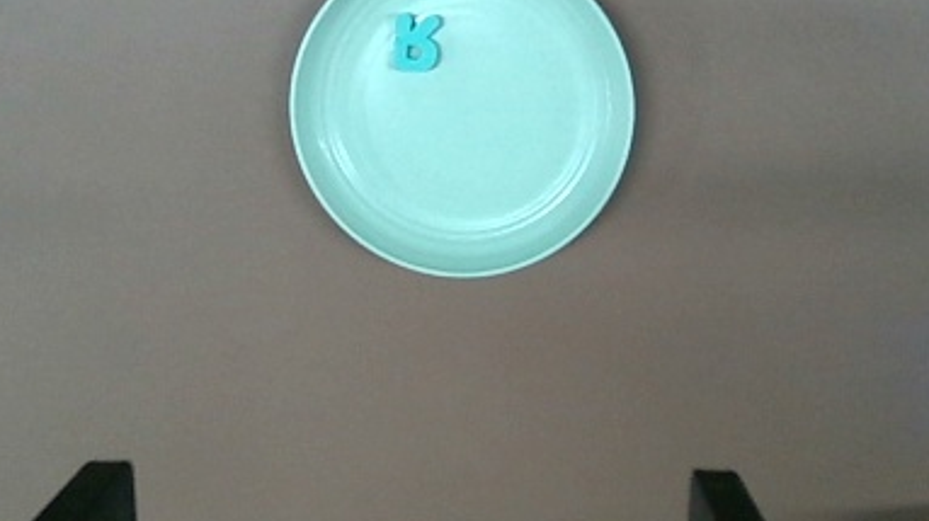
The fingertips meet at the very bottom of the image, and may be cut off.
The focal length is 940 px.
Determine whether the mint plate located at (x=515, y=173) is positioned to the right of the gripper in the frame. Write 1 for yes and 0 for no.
1
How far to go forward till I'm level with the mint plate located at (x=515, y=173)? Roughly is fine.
411 millimeters
